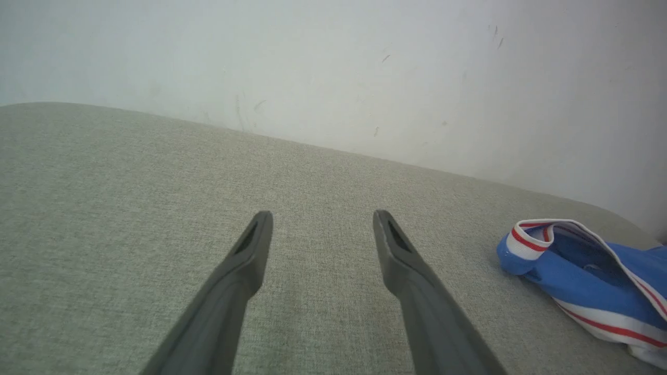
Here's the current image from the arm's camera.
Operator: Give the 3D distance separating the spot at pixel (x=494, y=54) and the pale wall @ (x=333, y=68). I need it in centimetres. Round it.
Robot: around 28 centimetres
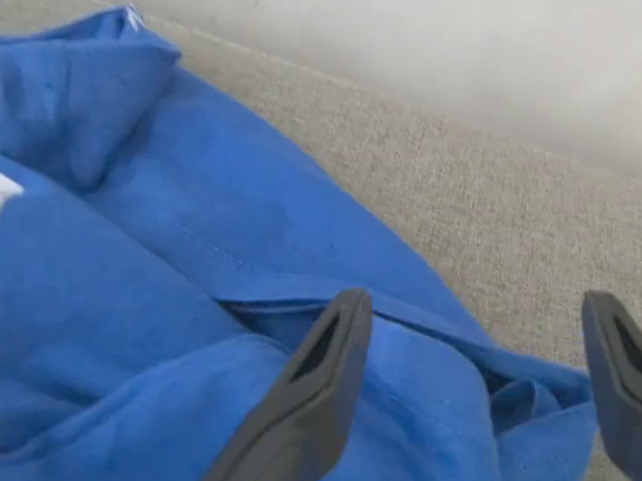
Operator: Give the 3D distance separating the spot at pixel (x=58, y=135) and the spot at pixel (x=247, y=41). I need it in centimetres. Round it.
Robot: around 21 centimetres
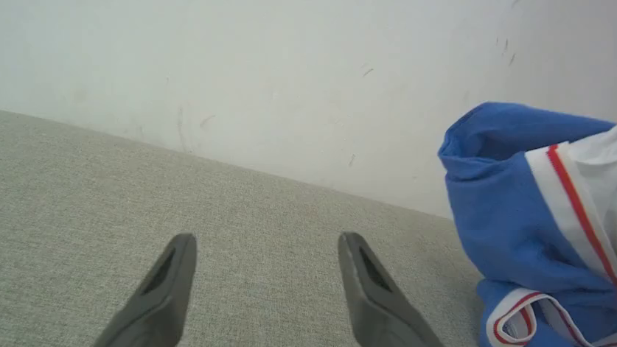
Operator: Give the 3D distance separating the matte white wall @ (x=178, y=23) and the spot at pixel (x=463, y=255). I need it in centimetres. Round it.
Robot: around 44 centimetres
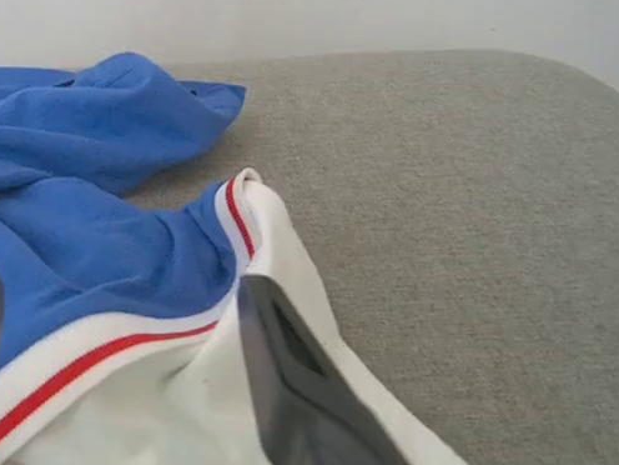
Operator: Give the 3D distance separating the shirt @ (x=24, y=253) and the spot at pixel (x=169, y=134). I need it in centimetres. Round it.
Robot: around 11 centimetres
